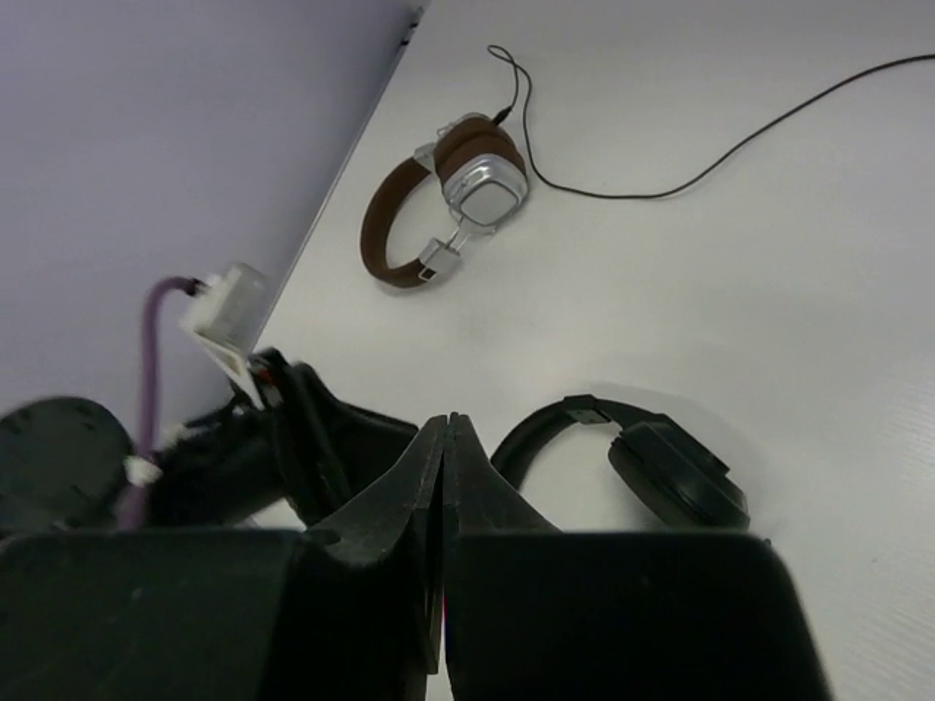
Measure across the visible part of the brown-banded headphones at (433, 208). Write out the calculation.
True size: about 19.5 cm
Endpoints: (368, 269), (510, 139)
Apparent size = sqrt((510 - 368)^2 + (269 - 139)^2) = 193 px
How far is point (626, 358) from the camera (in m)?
0.423
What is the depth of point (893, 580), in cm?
29.0
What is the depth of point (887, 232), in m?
0.346
